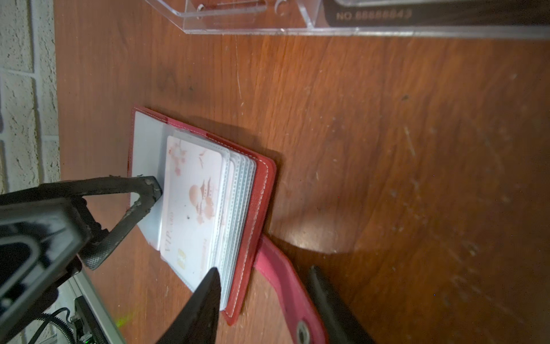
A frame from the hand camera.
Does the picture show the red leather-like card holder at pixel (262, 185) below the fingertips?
no
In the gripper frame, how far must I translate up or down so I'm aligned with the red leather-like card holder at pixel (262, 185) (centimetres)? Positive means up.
3.4
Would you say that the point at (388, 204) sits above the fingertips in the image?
yes
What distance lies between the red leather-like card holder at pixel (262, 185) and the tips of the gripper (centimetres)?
4.3
